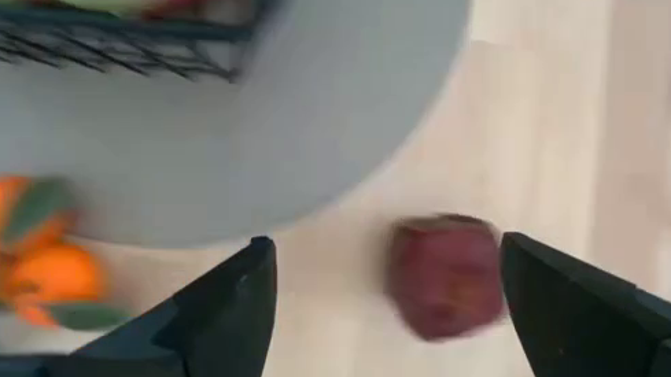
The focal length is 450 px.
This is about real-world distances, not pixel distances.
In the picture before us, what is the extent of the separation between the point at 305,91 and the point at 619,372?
0.757 ft

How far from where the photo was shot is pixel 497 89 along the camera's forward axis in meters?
0.28

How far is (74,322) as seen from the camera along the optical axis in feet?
0.75

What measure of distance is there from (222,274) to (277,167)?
18.4 cm

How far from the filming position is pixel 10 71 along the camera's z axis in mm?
252

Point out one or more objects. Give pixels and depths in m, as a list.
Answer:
- small dark-red fruit [446, 274]: 0.199 m

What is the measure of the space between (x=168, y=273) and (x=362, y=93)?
6.16 inches

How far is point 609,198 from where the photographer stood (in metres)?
0.29

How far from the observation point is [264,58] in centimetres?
27.0

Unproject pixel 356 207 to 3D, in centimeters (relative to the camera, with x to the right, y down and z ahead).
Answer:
(1.2, 1.1, 26.9)

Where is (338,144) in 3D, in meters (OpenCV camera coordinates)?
(0.002, -0.027, 0.270)

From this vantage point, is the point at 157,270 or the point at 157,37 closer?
the point at 157,37

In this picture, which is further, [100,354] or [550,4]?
[550,4]

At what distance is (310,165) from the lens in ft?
0.88

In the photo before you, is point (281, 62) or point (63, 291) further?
point (281, 62)

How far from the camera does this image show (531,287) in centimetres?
8.5

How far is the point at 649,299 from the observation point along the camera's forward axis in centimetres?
7.2

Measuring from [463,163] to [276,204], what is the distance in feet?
0.39
